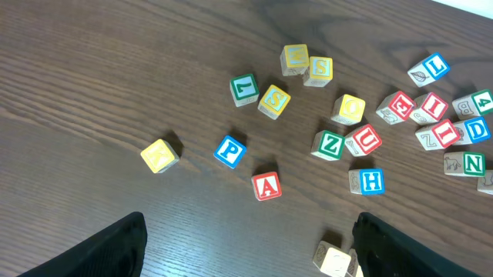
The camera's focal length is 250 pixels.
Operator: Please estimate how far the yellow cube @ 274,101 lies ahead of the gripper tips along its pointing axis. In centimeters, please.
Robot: 23.2 centimeters ahead.
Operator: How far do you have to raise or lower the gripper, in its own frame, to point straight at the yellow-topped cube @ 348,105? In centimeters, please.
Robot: Move 3.0 centimeters down.
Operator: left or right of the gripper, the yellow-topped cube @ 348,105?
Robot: Going by the photo, right.
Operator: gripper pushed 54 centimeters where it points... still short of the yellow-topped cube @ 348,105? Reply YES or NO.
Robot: NO.
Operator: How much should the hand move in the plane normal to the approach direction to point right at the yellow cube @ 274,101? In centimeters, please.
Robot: The gripper should go 3.3 centimeters right and 2.4 centimeters down.
